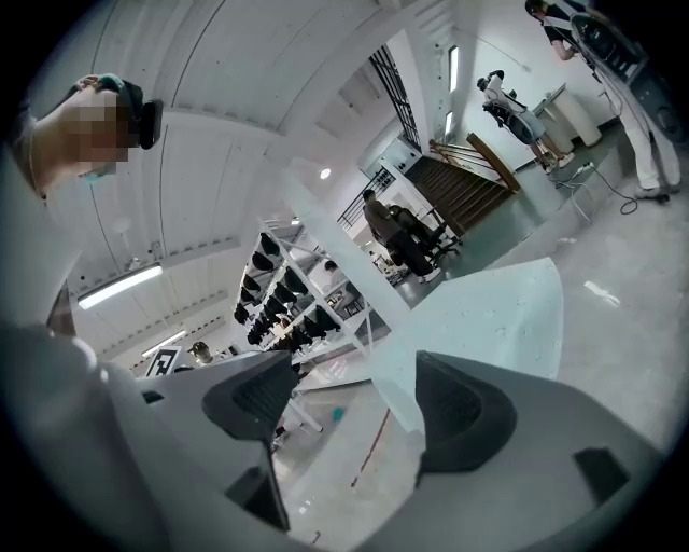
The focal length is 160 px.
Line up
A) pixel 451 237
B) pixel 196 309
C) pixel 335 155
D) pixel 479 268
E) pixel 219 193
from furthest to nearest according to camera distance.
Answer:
pixel 335 155 > pixel 196 309 > pixel 451 237 > pixel 219 193 > pixel 479 268

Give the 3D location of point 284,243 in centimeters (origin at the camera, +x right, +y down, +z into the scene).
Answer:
(-56.4, -29.4, 140.9)

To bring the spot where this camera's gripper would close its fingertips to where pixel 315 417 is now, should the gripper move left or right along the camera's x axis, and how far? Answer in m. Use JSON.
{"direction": "left", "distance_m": 0.361}

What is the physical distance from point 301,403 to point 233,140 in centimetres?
353.3

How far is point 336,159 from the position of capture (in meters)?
6.717

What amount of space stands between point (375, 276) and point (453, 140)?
19.557 ft

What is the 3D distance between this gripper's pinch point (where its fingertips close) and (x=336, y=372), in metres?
2.231

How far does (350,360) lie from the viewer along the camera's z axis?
6.613 feet

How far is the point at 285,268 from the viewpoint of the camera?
1.358 metres

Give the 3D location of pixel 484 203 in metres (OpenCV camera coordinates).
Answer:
(2.558, -1.353, 2.385)

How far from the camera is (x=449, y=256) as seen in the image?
7.397 ft

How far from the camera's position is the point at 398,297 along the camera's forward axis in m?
1.653

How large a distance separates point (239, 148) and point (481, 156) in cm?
386.8

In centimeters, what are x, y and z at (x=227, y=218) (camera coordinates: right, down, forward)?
(-182.2, -87.5, 210.2)

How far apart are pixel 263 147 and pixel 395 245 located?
6.903 feet

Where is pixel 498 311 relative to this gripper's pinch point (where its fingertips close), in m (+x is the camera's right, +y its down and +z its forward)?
(0.413, 0.041, 0.237)

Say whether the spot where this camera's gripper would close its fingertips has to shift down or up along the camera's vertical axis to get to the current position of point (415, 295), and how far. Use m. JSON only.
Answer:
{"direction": "down", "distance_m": 0.214}

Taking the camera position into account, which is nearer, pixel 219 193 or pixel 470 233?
pixel 219 193

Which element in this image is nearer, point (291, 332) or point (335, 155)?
point (291, 332)

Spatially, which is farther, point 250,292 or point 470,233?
point 470,233

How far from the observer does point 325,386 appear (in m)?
1.814

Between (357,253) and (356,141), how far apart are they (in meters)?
7.219

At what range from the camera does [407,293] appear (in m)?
2.429

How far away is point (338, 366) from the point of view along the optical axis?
2107mm

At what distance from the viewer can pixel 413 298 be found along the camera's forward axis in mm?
2065

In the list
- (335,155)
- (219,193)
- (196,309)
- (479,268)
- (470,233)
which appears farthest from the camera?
(335,155)

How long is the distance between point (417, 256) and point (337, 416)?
2.088 metres
